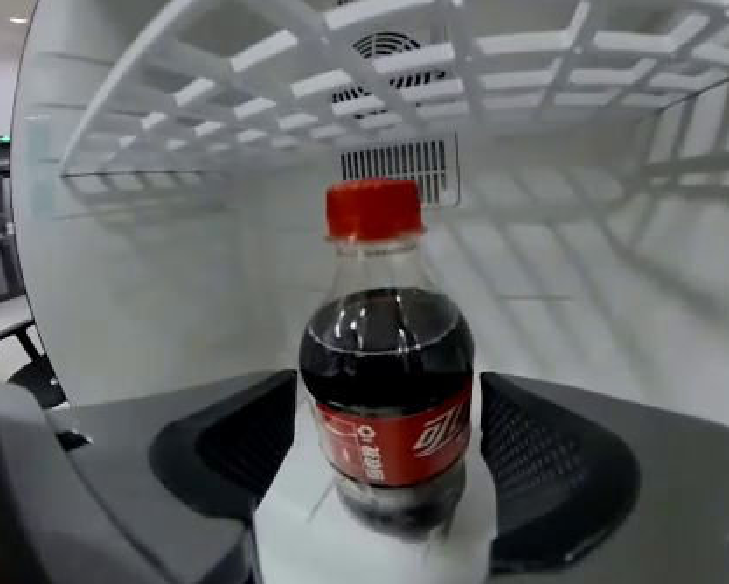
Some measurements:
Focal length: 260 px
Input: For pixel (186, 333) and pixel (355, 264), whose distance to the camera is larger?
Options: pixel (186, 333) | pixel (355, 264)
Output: pixel (186, 333)
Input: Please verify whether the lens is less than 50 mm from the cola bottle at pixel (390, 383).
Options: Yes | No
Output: No
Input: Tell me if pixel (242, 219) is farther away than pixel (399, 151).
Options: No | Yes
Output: Yes
